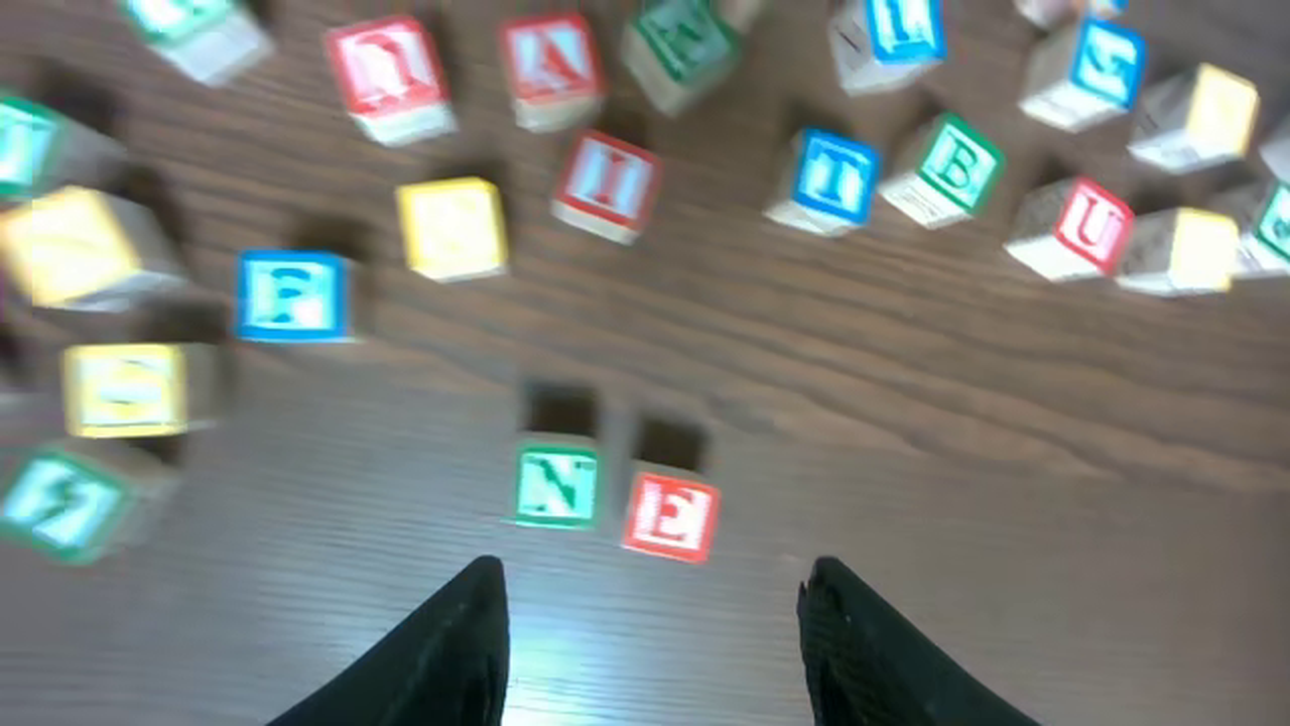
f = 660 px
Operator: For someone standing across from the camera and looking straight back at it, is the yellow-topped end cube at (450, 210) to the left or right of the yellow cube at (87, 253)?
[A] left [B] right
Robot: A
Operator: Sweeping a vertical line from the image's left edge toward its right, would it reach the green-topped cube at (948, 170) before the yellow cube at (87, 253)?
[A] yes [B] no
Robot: B
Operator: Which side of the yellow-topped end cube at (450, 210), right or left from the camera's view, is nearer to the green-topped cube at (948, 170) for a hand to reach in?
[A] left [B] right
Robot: B
